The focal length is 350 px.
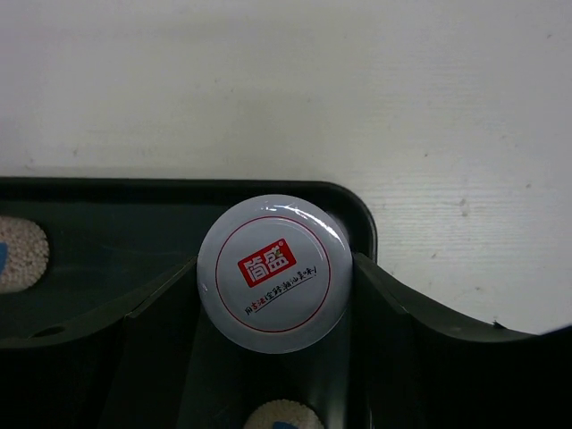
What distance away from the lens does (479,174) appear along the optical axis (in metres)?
0.240

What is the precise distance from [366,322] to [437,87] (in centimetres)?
20.4

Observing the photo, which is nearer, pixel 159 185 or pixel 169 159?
pixel 159 185

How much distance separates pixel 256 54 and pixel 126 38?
0.367 feet

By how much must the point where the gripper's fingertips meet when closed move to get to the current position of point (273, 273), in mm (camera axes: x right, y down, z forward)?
(-1, 2, -15)

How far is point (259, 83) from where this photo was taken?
0.268m

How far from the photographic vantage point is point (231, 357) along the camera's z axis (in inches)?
9.69

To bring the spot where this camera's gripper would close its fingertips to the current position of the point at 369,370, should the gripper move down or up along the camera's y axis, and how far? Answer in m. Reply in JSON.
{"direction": "down", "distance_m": 0.030}

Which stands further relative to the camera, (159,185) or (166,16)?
(166,16)

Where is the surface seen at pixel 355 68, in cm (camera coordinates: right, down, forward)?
(5.0, -11.1, 26.0)

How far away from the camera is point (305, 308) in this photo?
0.133 m

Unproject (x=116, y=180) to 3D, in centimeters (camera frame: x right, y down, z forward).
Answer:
(-12.2, -2.7, 24.9)

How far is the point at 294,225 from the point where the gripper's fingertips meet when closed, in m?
0.023

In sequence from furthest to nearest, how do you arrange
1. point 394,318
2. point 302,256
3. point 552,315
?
point 552,315 > point 302,256 > point 394,318

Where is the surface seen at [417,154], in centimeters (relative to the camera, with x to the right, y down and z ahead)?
(9.2, -4.5, 24.7)

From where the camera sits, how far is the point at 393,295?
9.6 centimetres

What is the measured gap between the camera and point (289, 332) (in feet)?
0.438

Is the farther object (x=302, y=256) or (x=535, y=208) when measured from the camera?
(x=535, y=208)

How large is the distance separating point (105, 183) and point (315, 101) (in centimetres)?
16.5

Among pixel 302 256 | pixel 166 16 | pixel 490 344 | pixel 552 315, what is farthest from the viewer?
pixel 166 16

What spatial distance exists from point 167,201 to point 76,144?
0.315ft

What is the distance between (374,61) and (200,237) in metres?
0.183

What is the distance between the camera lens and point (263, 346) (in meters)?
0.134

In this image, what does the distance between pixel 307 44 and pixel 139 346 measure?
249 mm

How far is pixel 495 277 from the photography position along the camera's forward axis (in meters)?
0.231

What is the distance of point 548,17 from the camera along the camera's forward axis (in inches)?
9.73

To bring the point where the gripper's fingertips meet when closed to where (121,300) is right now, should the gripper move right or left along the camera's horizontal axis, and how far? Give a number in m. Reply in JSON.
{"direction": "left", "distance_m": 0.041}
